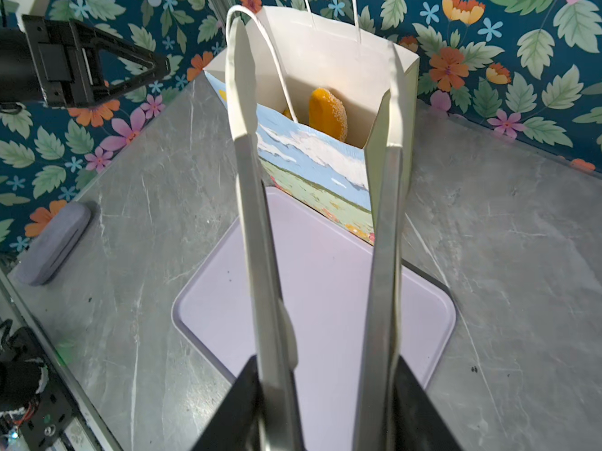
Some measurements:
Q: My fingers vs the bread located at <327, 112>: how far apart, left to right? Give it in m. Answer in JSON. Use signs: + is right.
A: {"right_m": 0.011}
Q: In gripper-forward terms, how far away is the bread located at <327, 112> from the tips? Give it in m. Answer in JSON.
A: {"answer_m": 0.356}
